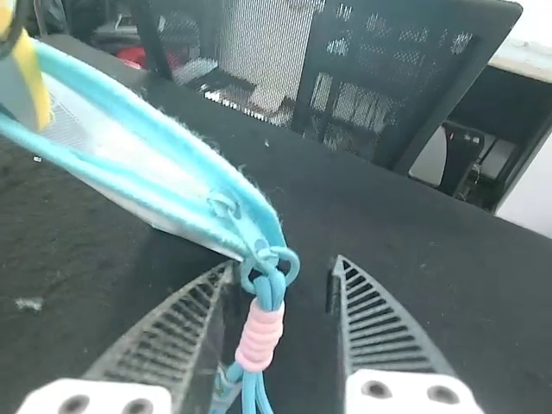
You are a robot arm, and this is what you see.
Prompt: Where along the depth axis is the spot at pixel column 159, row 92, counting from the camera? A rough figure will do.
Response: Approximately 50 cm.

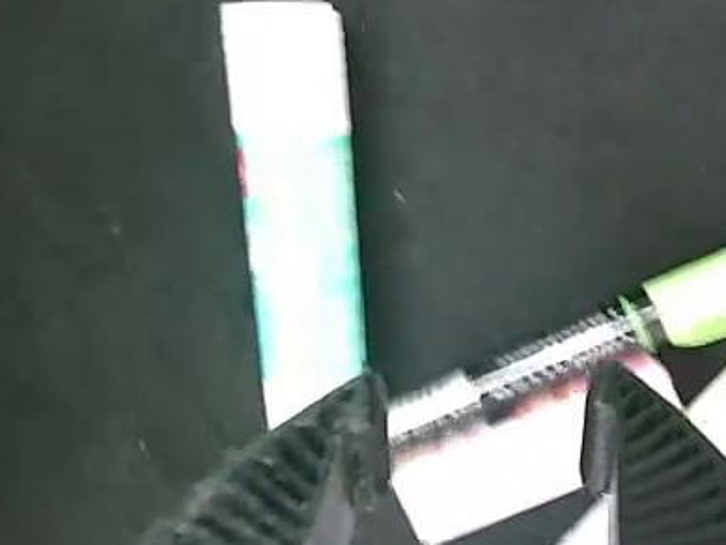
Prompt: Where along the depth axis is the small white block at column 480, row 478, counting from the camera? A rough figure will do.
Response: Approximately 18 cm.

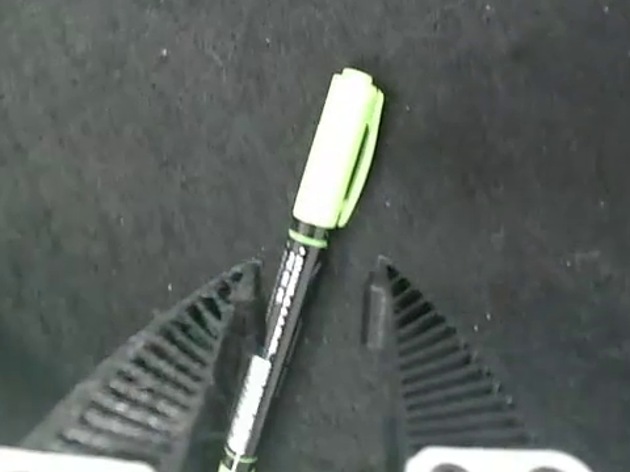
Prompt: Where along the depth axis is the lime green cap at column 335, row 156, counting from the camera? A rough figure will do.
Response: Approximately 15 cm.

